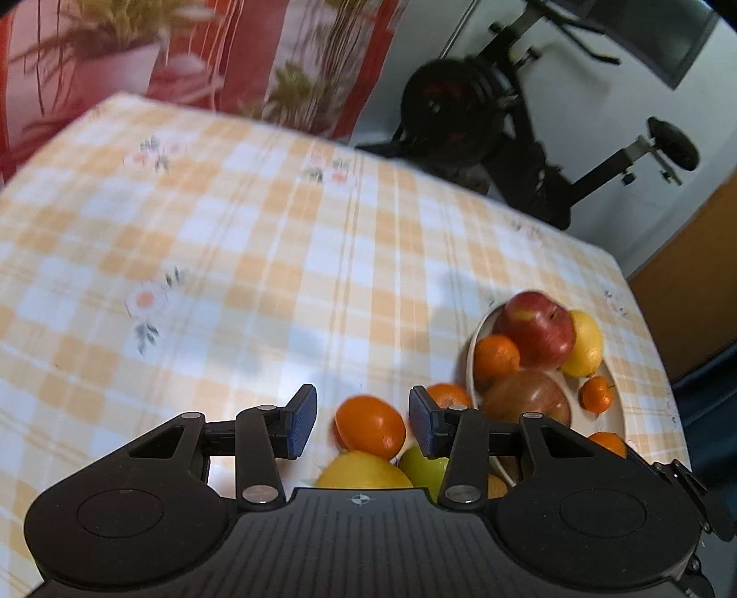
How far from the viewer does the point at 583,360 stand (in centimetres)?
25.5

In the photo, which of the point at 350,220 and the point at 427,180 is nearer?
the point at 350,220

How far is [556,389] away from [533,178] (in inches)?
40.08

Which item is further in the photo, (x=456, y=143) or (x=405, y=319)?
(x=456, y=143)

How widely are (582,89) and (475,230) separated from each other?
3.884ft

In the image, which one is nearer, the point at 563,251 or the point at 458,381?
the point at 458,381

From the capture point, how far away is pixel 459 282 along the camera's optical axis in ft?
1.02

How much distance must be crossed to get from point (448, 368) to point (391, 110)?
4.782ft

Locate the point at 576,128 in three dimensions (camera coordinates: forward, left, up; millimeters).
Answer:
(1005, -843, 722)

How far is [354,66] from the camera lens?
27.90 inches

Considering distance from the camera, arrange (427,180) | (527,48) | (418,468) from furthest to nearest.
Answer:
(527,48) → (427,180) → (418,468)

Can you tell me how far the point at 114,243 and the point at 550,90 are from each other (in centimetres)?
150.0

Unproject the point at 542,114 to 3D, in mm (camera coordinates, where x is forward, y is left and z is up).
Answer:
(1089, -741, 810)

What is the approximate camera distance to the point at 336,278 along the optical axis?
0.27 m

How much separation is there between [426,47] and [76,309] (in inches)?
61.20

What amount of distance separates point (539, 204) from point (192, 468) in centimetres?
124.4

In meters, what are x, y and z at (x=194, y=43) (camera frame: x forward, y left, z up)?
(0.380, 0.269, 0.436)

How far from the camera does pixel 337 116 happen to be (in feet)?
2.74

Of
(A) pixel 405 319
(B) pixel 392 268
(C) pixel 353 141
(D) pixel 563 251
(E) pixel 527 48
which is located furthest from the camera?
(C) pixel 353 141

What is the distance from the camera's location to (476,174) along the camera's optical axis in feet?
4.27

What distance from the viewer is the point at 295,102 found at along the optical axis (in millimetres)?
680

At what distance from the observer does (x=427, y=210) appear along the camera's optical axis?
0.36 metres

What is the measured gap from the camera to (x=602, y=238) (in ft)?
3.69
